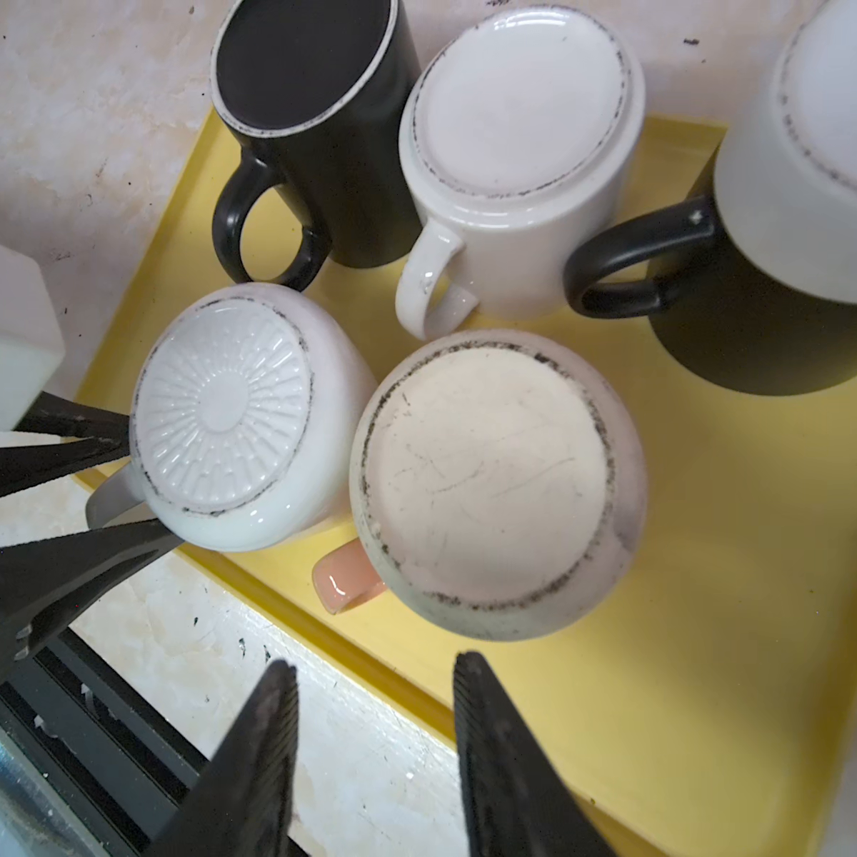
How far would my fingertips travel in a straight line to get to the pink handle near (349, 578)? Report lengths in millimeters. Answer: Looks like 80mm.
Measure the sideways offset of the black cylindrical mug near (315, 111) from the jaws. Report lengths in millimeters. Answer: Maybe 18mm to the left.
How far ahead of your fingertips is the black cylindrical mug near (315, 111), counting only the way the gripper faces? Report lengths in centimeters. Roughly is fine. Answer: The black cylindrical mug near (315, 111): 14cm.
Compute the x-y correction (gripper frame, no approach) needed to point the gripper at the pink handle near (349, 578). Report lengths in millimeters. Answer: You'd move 7mm to the left and 42mm down.
